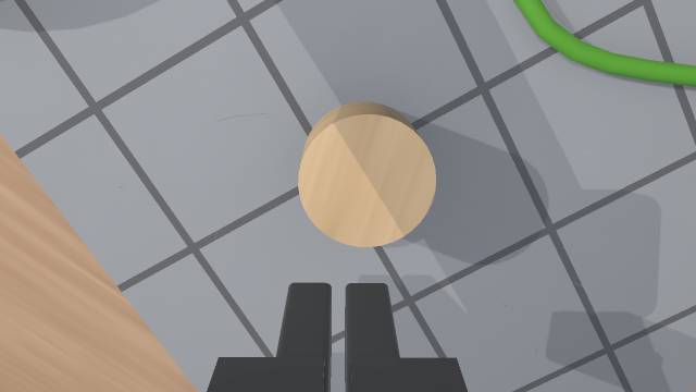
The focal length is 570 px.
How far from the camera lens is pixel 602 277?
20.7 cm

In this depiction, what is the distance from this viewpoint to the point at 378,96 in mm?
185

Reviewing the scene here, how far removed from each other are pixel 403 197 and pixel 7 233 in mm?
139

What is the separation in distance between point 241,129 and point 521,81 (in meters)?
0.093

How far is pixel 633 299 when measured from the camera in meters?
0.210

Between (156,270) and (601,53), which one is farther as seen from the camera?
(156,270)

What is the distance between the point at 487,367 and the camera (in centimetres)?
21.8

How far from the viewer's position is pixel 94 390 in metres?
0.219

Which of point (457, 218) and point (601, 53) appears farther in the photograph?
point (457, 218)

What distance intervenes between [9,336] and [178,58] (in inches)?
4.85

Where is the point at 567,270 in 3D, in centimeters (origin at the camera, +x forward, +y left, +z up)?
(20.6, -8.0, -2.7)

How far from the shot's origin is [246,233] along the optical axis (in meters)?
0.199

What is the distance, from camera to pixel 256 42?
17.9 cm

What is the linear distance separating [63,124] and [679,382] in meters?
0.244

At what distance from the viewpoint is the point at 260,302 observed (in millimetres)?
207

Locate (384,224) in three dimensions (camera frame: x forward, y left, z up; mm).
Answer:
(173, -11, -9)

